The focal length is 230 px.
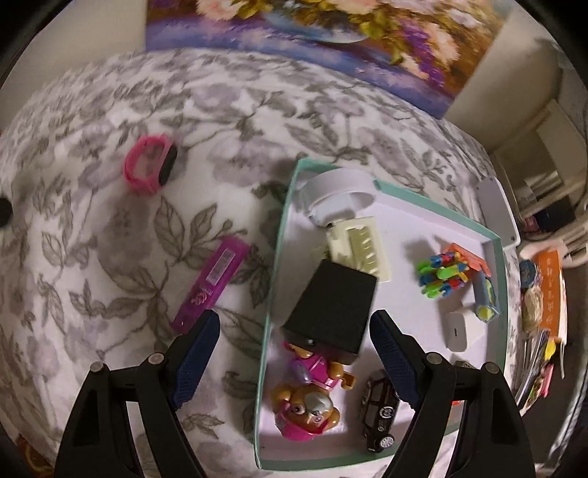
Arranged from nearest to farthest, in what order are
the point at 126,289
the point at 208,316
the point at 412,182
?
the point at 208,316 → the point at 126,289 → the point at 412,182

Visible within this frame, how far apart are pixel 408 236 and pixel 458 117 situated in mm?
417

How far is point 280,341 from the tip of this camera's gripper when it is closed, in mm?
36

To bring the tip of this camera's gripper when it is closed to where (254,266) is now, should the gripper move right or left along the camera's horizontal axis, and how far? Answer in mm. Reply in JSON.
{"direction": "left", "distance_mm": 30}

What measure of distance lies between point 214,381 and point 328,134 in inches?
10.12

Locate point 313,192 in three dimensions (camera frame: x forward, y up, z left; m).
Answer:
(0.158, 0.043, -0.015)

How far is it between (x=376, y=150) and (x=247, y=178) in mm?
155

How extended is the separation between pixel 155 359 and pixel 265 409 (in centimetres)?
10.5

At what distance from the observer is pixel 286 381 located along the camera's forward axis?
0.14 m

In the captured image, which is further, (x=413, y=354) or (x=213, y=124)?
(x=213, y=124)

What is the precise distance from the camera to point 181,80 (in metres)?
0.21

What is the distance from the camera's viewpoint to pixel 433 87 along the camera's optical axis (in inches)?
10.20

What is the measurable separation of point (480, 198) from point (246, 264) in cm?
36.8

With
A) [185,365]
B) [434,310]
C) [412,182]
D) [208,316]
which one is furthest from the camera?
[412,182]

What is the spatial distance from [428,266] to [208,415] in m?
0.23

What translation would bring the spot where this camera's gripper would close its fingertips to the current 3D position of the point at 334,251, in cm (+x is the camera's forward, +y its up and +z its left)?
(2.4, 3.7, -2.8)

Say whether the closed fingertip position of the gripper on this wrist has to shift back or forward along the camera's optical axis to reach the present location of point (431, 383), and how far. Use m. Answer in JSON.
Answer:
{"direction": "back", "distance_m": 0.073}

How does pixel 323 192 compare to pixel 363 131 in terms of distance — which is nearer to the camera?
pixel 323 192

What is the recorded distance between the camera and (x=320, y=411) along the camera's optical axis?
0.359 ft

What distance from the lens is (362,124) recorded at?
0.24 m

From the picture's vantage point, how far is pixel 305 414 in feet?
0.36

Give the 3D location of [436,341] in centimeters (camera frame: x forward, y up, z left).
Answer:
(17.8, -8.8, -14.2)

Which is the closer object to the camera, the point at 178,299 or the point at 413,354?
the point at 413,354

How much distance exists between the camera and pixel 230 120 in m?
0.20

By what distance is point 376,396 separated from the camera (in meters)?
0.13

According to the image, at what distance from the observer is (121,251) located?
145 mm

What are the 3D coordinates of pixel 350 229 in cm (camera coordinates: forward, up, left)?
(16.0, 1.7, -4.2)
